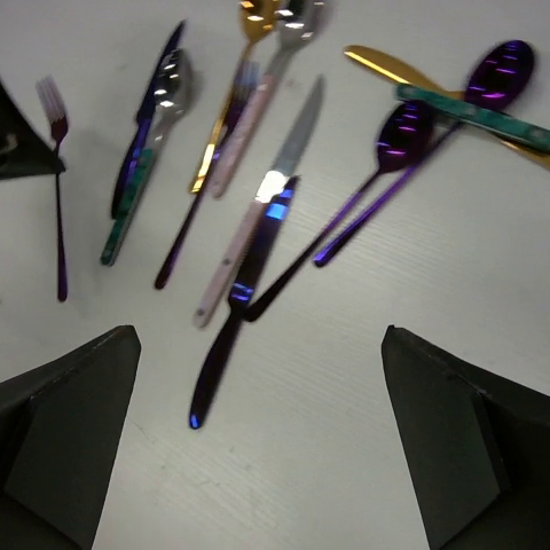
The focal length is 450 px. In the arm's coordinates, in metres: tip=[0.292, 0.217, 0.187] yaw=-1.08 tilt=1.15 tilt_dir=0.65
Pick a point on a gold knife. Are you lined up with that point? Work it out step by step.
Gold knife: at (387, 68)
Where the gripper would land if lowered vertically: (350, 368)
Gap right in the picture ≈ 0.044 m
Gap up in the picture ≈ 0.234 m
Picture right, in the arm's axes = (cos(yaw), sin(yaw)) = (cos(-1.08), sin(-1.08)) = (0.471, -0.882)
Picture up, in the arm's axes = (-sin(yaw), cos(yaw)) = (0.882, 0.471)
Move = gap right · picture right + gap up · picture up = 0.044 · (0.471, -0.882) + 0.234 · (0.882, 0.471) = (0.227, 0.071) m
Target = tip + move = (0.292, 0.217) + (0.227, 0.071) = (0.519, 0.288) m
Length of the move = √(0.227² + 0.071²) = 0.238 m
Lined up (within 0.02 m)? 0.238 ≥ 0.02, so no
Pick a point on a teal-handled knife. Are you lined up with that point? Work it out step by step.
Teal-handled knife: at (490, 125)
Where the gripper would land if lowered vertically: (350, 368)
Gap right in the picture ≈ 0.109 m
Gap up in the picture ≈ 0.161 m
Picture right, in the arm's axes = (cos(yaw), sin(yaw)) = (cos(-1.08), sin(-1.08)) = (0.471, -0.882)
Picture up, in the arm's axes = (-sin(yaw), cos(yaw)) = (0.882, 0.471)
Move = gap right · picture right + gap up · picture up = 0.109 · (0.471, -0.882) + 0.161 · (0.882, 0.471) = (0.193, -0.020) m
Target = tip + move = (0.292, 0.217) + (0.193, -0.020) = (0.485, 0.197) m
Length of the move = √(0.193² + (-0.020)²) = 0.194 m
Lined up (within 0.02 m)? 0.194 ≥ 0.02, so no
